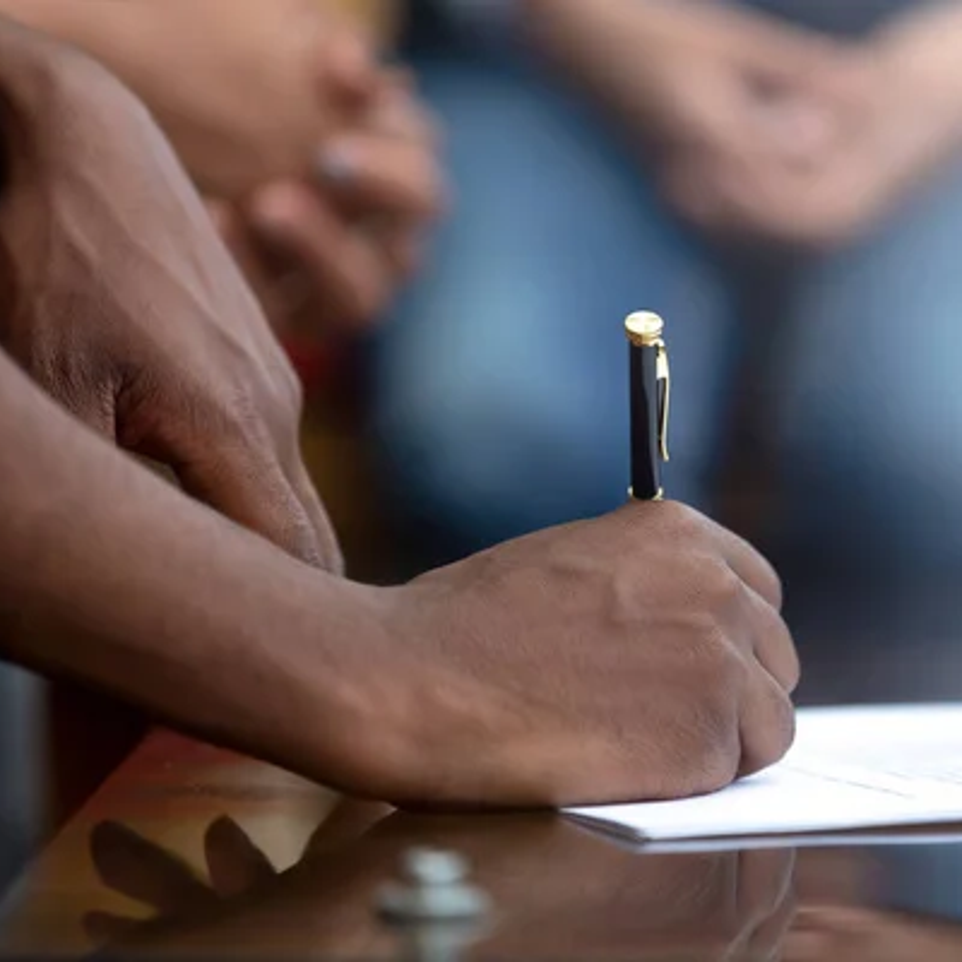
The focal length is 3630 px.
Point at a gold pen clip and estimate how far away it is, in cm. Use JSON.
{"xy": [662, 398], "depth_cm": 103.3}
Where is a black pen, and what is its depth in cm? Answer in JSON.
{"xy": [648, 405], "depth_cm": 102.5}
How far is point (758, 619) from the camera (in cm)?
103.5
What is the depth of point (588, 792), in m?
1.005
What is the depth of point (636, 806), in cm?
101.0
